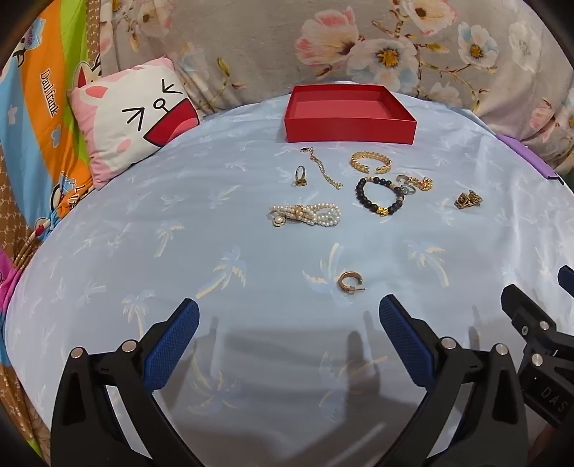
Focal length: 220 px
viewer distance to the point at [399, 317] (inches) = 3
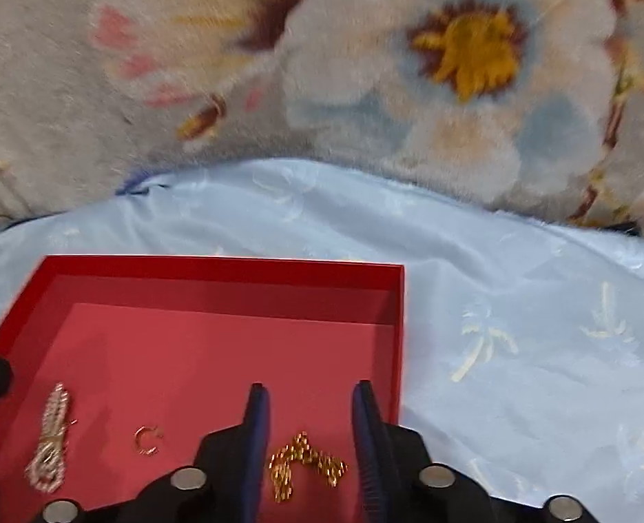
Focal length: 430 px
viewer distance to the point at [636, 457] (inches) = 7
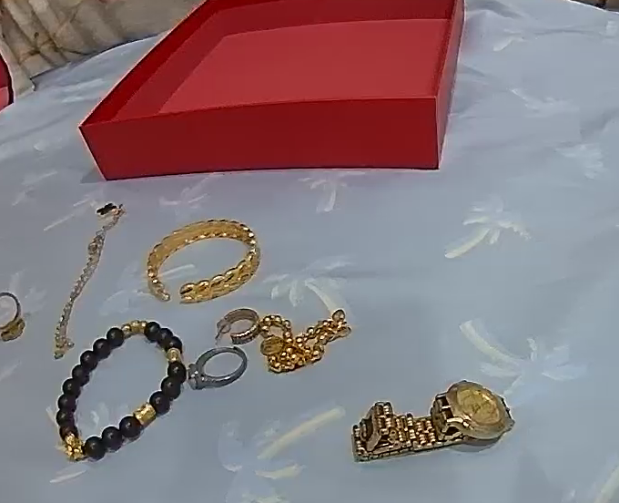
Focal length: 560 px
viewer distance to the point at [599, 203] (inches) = 11
